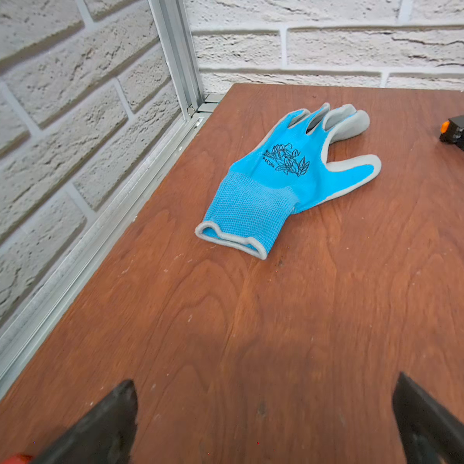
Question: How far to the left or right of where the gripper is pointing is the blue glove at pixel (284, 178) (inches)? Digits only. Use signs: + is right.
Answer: +0.6

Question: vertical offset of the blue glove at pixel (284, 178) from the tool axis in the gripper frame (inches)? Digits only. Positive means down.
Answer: -1.0

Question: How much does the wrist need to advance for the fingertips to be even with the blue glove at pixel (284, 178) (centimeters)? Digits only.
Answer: 17.9

